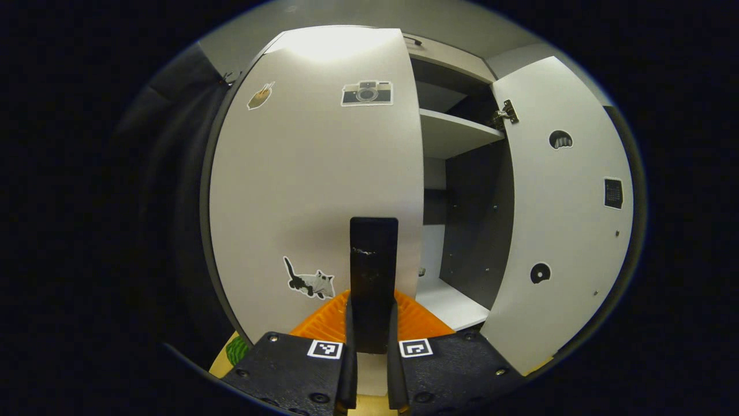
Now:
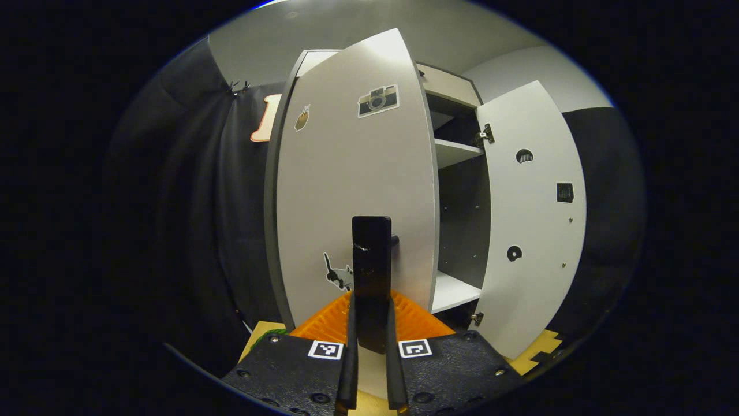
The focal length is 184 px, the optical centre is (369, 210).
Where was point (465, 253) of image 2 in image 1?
[475, 264]
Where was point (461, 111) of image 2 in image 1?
[472, 87]
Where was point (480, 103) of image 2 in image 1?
[495, 78]
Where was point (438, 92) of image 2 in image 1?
[440, 61]
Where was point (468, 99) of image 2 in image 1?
[479, 72]
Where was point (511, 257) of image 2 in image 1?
[535, 278]
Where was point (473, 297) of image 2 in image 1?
[478, 320]
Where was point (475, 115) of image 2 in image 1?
[491, 92]
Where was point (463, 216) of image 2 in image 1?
[477, 218]
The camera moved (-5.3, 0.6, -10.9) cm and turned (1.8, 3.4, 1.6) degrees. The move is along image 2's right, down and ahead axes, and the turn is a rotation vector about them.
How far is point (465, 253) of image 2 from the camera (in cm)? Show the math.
In image 1: (475, 264)
Lens distortion: too large to triangulate
Estimated depth ≈ 50.2 cm
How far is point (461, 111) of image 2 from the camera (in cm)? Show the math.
In image 1: (472, 87)
Lens distortion: too large to triangulate
Estimated depth ≈ 42.1 cm
